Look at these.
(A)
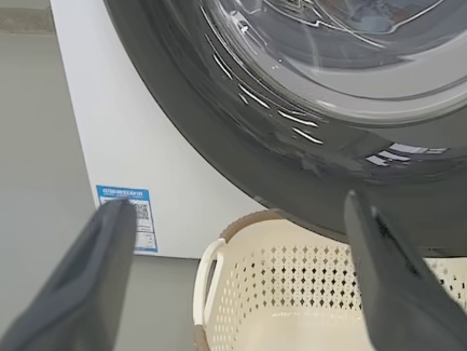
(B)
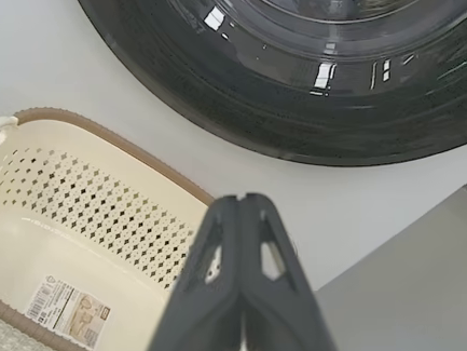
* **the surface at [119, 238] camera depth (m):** 0.62
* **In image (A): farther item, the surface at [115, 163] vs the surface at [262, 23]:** surface at [115, 163]
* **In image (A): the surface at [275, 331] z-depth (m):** 0.64
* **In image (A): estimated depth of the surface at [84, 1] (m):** 0.50
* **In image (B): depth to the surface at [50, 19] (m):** 0.50
